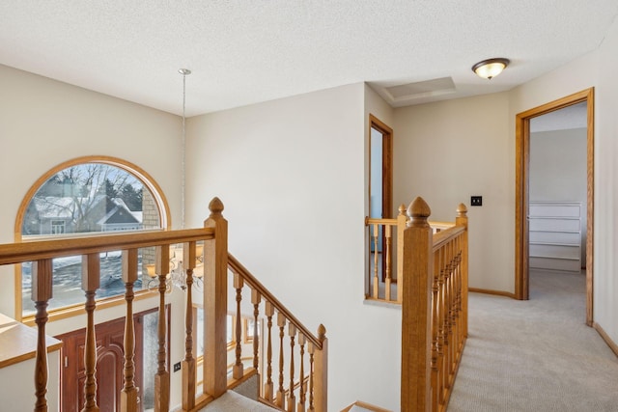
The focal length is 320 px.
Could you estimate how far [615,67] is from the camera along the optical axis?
7.43ft

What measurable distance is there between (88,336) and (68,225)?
3162 millimetres

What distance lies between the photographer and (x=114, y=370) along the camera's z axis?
388cm

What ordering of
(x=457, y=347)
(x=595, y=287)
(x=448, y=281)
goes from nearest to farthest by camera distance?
(x=448, y=281), (x=457, y=347), (x=595, y=287)

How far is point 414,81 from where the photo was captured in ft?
11.0

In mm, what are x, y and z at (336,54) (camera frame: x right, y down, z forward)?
(235, -1297, 2730)

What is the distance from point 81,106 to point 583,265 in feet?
24.9

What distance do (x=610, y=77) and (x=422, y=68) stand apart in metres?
1.37

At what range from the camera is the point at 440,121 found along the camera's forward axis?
13.3 feet

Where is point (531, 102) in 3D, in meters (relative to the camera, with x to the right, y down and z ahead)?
(2.32, -1.08, 3.33)

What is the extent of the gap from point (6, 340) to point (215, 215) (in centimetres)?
173

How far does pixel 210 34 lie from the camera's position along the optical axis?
242 cm

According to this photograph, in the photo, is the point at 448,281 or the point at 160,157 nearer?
the point at 448,281

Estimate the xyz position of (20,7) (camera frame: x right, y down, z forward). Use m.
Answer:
(-1.89, -1.30, 2.09)

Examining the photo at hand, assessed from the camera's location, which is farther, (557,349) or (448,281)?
(557,349)

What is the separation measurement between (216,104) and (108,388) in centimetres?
367

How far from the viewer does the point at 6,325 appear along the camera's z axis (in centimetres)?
235

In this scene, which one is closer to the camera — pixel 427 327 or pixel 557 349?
pixel 427 327

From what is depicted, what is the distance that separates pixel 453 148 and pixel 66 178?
15.0ft

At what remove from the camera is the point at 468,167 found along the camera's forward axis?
153 inches

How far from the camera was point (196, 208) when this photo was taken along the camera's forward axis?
4699 mm

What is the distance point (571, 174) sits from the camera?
5.25 meters

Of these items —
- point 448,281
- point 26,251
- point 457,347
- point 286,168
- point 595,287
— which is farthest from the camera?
point 286,168
